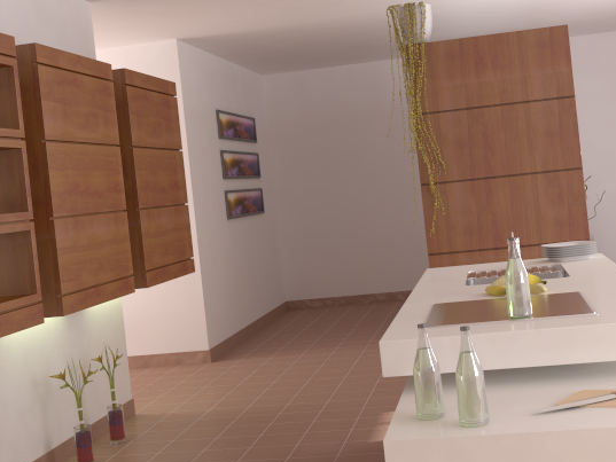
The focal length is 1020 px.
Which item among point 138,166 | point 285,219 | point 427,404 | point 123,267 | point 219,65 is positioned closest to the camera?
point 427,404

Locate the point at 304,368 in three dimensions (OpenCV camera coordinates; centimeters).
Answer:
(-2, 96, 715)

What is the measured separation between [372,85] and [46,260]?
6.51 metres

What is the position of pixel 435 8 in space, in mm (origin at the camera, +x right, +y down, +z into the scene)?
(957, -1673, 7583)

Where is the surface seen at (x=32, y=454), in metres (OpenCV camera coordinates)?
(-1.30, 1.05, 4.85)

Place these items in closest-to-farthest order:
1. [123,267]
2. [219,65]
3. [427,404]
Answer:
[427,404], [123,267], [219,65]

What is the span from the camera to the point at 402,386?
616 cm

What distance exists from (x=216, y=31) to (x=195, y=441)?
11.3 feet

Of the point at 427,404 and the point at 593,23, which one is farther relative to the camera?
the point at 593,23

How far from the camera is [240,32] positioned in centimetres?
776

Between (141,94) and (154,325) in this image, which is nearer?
(141,94)

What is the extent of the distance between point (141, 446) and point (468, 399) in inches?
130

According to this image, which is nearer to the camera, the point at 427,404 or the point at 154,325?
the point at 427,404

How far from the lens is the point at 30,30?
5228 millimetres

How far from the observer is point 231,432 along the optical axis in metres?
5.44

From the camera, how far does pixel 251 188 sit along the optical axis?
31.9 ft

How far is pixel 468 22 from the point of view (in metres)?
8.44

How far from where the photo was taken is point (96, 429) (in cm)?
560

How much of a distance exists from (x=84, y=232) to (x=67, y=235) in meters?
0.20

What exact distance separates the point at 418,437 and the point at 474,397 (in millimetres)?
162

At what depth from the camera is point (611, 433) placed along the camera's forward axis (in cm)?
225

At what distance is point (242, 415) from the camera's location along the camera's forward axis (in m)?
5.83

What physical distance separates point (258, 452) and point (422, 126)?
6.70ft
